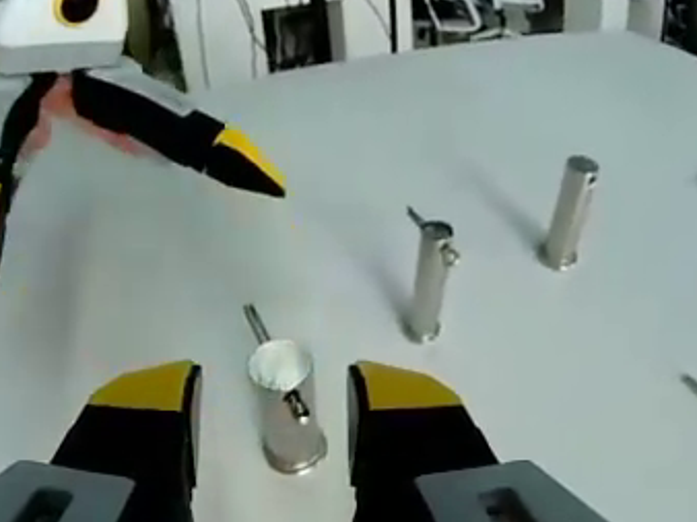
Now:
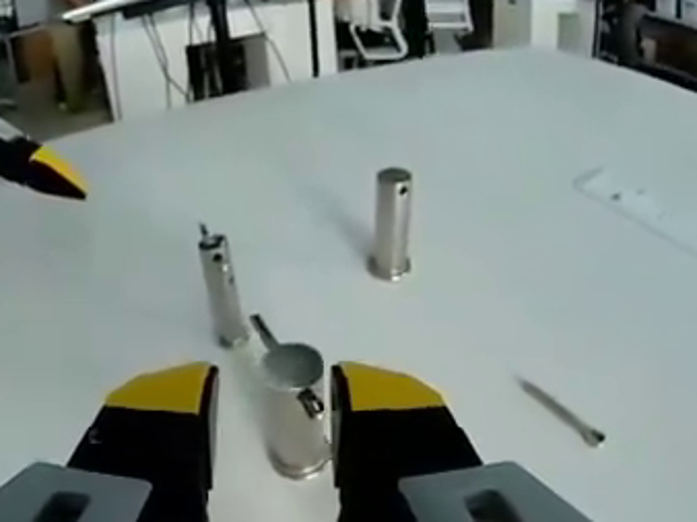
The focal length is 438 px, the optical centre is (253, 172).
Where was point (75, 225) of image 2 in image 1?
[204, 199]
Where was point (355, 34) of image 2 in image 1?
[430, 4]
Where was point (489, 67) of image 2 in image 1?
[584, 52]
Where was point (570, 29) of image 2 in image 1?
[639, 14]
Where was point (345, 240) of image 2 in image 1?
[507, 226]
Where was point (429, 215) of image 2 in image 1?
hidden
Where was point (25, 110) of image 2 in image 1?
hidden
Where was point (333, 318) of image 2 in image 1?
[514, 310]
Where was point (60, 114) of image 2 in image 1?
hidden
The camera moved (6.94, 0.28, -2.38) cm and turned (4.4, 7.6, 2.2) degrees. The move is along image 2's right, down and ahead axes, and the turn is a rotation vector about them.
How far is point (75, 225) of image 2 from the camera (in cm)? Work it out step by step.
In image 1: (204, 199)
Lens distortion: too large to triangulate
Estimated depth ≈ 34.1 cm
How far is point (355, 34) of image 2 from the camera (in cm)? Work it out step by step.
In image 1: (430, 4)
Lens distortion: too large to triangulate
Estimated depth ≈ 263.3 cm
